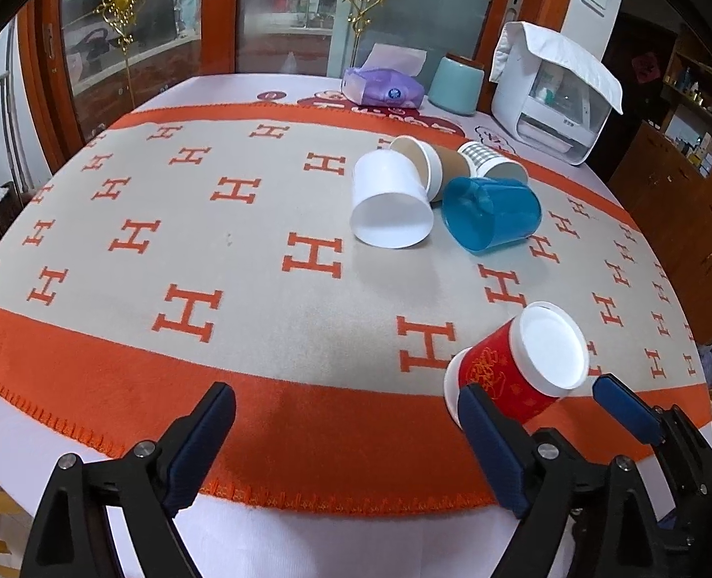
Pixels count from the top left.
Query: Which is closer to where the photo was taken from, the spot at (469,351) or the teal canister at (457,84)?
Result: The spot at (469,351)
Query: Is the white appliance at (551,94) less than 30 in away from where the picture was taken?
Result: Yep
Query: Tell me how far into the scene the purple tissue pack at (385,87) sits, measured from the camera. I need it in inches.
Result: Roughly 18.6 in
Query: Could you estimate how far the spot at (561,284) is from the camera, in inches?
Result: Roughly 11.1 in
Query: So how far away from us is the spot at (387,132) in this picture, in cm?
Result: Roughly 42.2 cm
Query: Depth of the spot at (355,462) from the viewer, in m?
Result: Roughly 0.153 m
